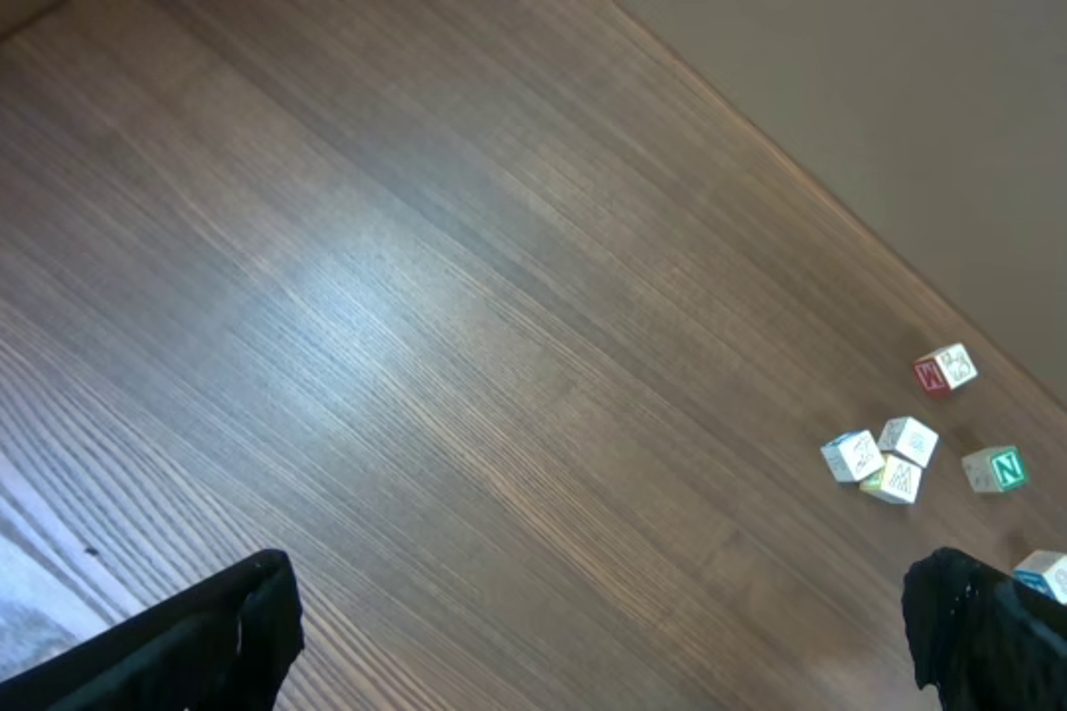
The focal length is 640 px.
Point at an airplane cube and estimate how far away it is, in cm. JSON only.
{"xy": [909, 437], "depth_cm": 50.2}
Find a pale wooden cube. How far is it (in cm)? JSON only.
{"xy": [1044, 571], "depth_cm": 50.5}
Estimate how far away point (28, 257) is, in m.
0.429
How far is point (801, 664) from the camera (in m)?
0.474
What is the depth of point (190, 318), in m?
0.442
